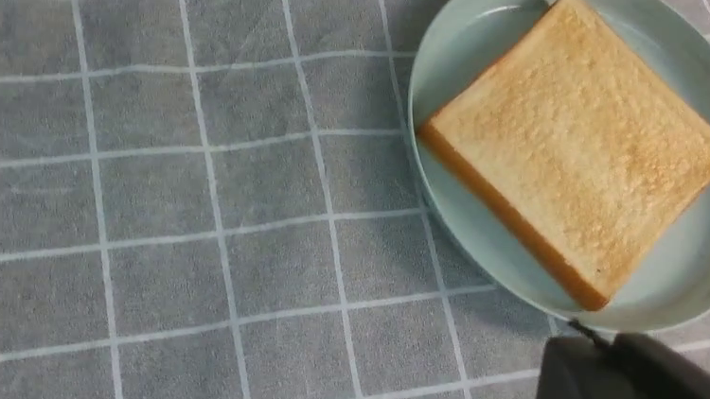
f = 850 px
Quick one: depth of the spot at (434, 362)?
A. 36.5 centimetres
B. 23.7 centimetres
A
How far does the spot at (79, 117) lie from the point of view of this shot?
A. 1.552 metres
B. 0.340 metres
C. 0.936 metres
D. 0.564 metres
B
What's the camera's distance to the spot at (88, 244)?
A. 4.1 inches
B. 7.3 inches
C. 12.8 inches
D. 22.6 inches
C
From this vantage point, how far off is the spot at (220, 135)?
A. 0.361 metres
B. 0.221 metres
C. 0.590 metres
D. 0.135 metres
A
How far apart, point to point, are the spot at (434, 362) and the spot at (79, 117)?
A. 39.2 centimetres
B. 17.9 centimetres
B
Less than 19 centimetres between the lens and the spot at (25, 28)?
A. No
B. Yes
A
